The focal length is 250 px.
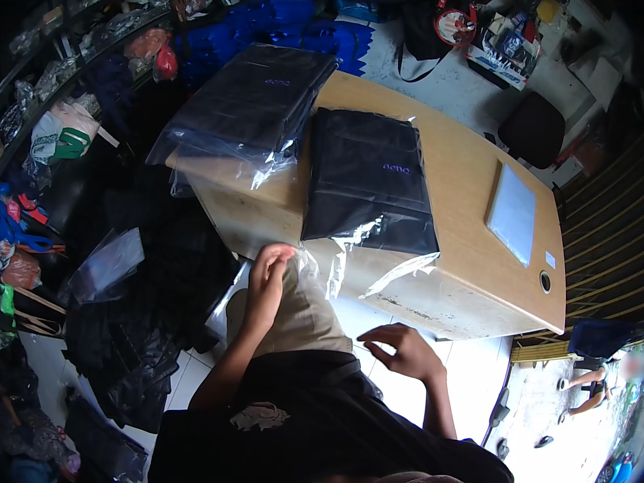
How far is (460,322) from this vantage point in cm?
75.6

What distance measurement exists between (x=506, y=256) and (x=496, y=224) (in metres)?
0.09

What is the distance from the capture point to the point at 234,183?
1.554ft

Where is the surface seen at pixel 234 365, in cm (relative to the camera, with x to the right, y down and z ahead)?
(-13.7, 19.1, 33.4)

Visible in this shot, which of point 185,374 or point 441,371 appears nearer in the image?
point 441,371

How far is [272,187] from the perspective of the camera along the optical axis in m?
0.47

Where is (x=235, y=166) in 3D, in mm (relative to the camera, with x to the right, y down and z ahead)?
(-172, -150, 461)

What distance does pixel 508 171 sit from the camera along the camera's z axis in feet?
2.03

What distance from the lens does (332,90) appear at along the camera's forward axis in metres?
0.65

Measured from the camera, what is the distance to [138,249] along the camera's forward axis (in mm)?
848

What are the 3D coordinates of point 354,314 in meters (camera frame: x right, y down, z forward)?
(0.158, 0.357, 1.176)

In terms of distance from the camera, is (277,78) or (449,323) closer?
(277,78)

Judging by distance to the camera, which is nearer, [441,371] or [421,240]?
[441,371]

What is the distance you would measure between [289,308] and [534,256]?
69.1 centimetres

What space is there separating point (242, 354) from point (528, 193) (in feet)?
3.00

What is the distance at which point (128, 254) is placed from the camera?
82.4 centimetres

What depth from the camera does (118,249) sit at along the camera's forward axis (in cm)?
81.0

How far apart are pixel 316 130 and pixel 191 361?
113.4 centimetres

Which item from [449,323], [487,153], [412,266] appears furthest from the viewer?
[449,323]

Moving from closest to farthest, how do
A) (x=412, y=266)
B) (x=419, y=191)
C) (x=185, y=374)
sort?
(x=412, y=266) → (x=419, y=191) → (x=185, y=374)

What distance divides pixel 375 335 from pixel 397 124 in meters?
0.48

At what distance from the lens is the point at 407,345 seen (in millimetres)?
338

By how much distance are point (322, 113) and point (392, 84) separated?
1227mm
